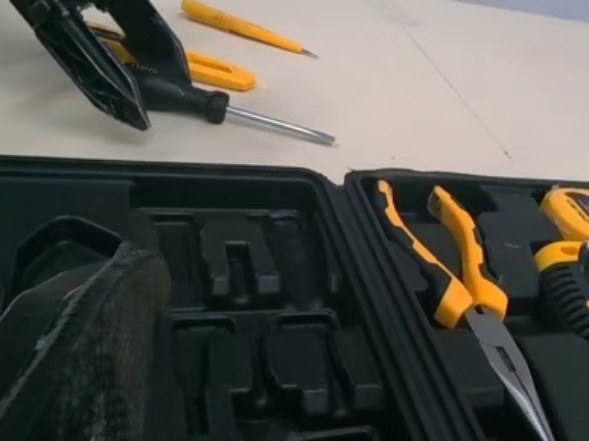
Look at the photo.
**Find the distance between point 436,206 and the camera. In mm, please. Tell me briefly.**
About 318mm from the camera.

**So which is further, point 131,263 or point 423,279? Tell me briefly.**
The farther one is point 423,279.

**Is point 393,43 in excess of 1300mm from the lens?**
no

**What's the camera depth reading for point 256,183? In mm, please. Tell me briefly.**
290mm or so.

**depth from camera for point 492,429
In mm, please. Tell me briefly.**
Maybe 218mm.

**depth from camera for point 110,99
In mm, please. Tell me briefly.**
It's 326mm away.

